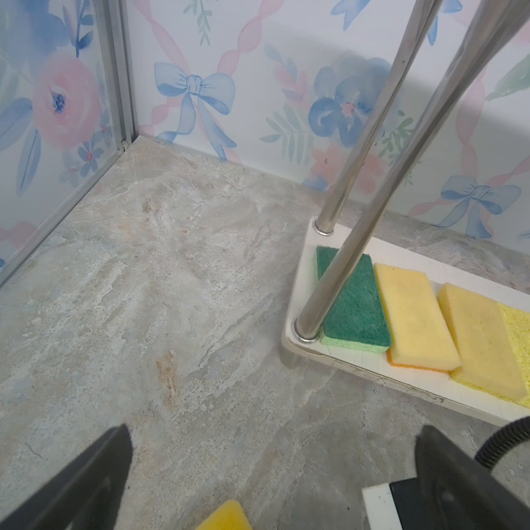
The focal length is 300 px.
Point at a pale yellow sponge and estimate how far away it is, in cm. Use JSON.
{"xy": [422, 341], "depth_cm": 30.4}
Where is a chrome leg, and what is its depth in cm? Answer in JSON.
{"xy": [501, 17], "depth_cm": 11.0}
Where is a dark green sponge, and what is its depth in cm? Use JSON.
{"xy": [354, 324], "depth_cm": 29.8}
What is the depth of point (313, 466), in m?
0.290
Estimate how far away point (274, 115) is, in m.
0.538
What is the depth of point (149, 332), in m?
0.333
